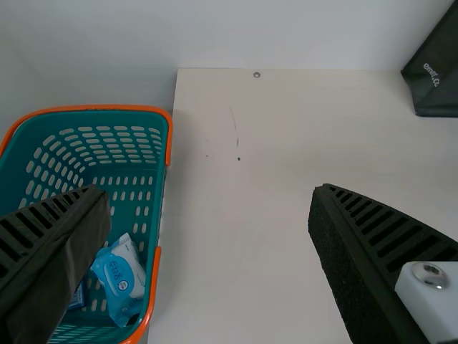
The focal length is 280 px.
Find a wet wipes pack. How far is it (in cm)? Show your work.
Position in the image: (118, 269)
Endpoints: (109, 247), (136, 314)
Size in the image = sqrt((136 - 109)**2 + (314 - 247)**2) = 72 px
True size ~ 12.9 cm
Depth = focal length * true size / size in the image = 280 * 12.9 / 72 = 50.2 cm
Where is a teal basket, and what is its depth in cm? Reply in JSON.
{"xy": [113, 147], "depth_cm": 58.5}
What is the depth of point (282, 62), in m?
0.59
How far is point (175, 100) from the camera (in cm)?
56.3
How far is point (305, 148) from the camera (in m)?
0.51
